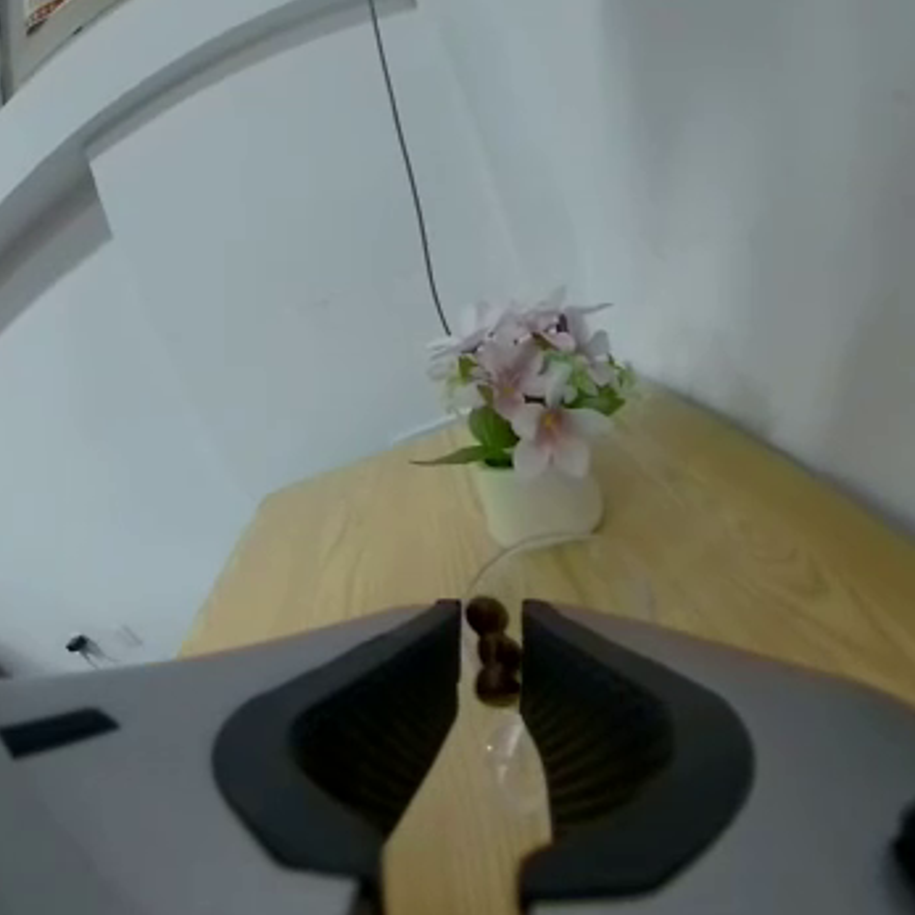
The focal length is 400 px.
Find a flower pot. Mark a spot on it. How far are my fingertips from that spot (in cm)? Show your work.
Where the fingertips would meet: at (456, 592), depth ≈ 10.7 cm
Flower pot: at (549, 504), depth ≈ 30.7 cm
Ahead = object depth − fingertip depth = 30.7 − 10.7 = 20.0 cm
Right of the fingertips ≈ 6.1 cm
Down from the fingertips ≈ 2.6 cm
Total distance = √(ahead² + right² + down²) = √(20.0² + 6.1² + 2.6²) = 21.1 cm
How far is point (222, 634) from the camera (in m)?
0.331
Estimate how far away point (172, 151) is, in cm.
55.0
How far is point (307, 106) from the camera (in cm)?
57.5
